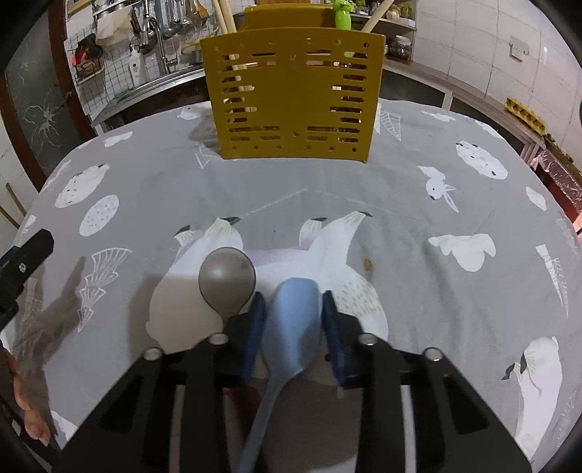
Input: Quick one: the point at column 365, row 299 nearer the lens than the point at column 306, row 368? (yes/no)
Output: no
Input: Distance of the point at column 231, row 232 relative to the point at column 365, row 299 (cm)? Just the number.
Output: 10.1
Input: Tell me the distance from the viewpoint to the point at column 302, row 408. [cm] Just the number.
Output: 9.0
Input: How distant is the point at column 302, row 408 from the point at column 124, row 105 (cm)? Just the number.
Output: 99.8
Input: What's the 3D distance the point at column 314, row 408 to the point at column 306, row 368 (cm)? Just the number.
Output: 2.3
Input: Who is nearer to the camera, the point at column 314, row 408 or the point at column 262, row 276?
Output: point at column 314, row 408
